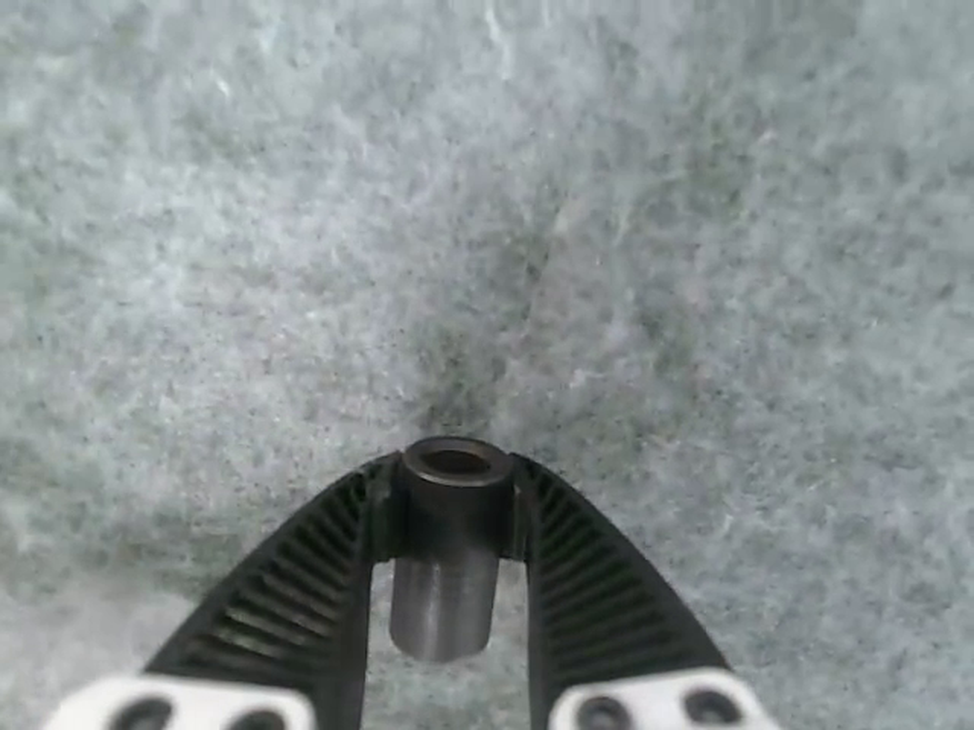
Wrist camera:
Measured across, the dark grey metal sleeve comes to 0.016 m.
Measured end to end, the dark grey metal sleeve is approximately 0.040 m.
From the lens, the dark grey metal sleeve is about 0.110 m away.
